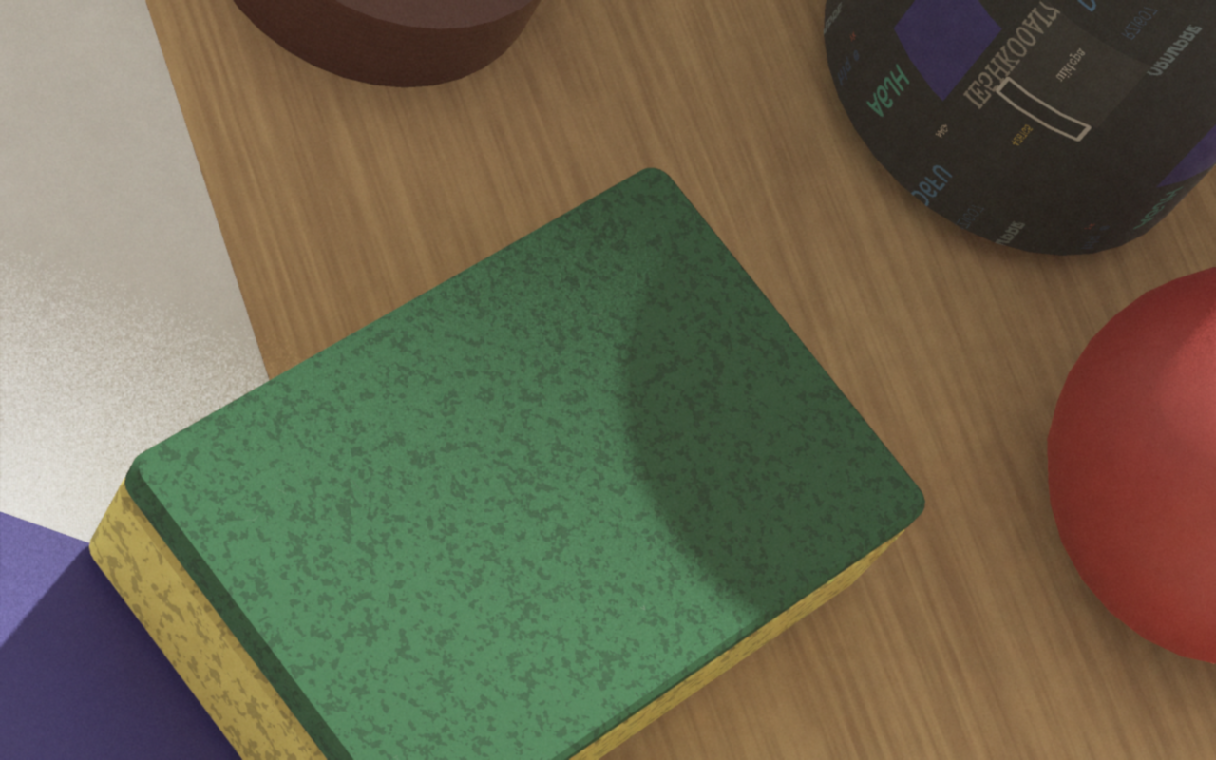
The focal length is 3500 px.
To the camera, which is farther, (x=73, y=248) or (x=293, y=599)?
(x=73, y=248)

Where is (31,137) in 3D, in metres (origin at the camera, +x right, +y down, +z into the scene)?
(-0.096, -0.040, 0.581)

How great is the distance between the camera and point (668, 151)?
2.056 ft

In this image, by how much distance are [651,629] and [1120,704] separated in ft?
0.343

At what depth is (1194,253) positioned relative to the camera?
66.0 centimetres

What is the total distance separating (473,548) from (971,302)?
136mm

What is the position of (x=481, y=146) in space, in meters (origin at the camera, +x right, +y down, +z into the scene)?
(-0.022, -0.041, 0.612)

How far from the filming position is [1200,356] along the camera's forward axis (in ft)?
1.881

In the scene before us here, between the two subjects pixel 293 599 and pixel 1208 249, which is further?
pixel 1208 249

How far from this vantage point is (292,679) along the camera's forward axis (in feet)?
1.696

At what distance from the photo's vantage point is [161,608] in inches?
21.10

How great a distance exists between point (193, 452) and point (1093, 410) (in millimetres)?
154

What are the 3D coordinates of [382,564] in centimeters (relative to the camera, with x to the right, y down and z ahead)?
(-3.4, 2.8, 53.1)

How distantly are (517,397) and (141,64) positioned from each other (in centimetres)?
9.6

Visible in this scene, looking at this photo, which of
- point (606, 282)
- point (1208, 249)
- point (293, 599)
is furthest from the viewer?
point (1208, 249)

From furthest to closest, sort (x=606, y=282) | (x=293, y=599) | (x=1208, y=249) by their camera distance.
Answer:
(x=1208, y=249) > (x=606, y=282) > (x=293, y=599)

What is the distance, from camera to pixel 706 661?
545 mm

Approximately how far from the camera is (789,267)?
2.048 ft

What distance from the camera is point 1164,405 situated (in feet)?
1.877

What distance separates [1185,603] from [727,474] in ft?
0.264

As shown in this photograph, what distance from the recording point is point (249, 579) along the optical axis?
0.522 meters
